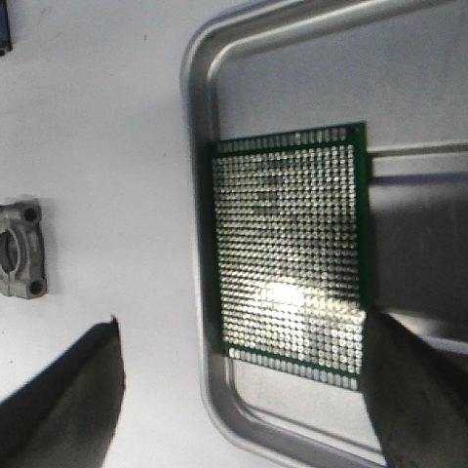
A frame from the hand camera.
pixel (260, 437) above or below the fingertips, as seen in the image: Below.
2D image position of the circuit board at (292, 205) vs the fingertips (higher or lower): Higher.
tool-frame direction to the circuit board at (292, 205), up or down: Up.
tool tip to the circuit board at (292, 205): 5.4 cm.
